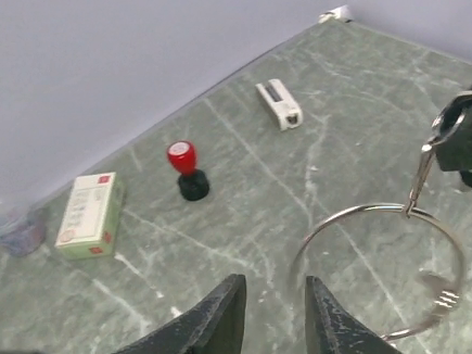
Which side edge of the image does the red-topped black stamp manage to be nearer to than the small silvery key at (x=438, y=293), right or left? left
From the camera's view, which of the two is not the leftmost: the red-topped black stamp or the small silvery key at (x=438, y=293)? the small silvery key
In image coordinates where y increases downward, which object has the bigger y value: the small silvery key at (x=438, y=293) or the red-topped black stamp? the small silvery key
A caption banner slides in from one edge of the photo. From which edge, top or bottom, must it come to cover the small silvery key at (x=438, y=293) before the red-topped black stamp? bottom
